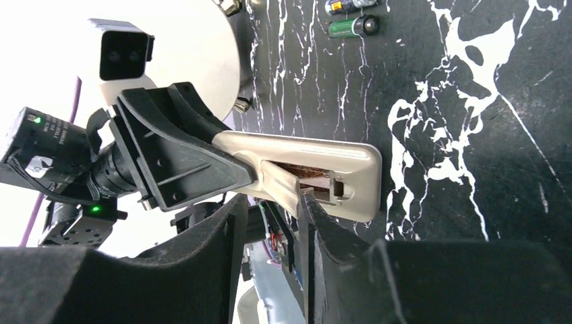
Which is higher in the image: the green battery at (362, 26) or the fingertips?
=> The green battery at (362, 26) is higher in the image.
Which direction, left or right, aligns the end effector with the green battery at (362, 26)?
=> Right for the green battery at (362, 26).
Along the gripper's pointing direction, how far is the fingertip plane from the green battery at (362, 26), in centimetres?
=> It's 7.2 centimetres.
